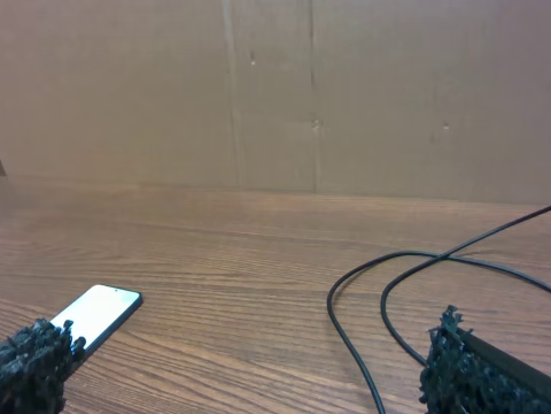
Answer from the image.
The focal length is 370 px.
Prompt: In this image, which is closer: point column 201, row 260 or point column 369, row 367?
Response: point column 369, row 367

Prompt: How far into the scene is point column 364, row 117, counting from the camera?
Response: 0.591 meters

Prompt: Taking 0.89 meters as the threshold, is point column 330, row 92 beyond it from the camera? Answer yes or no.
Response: no

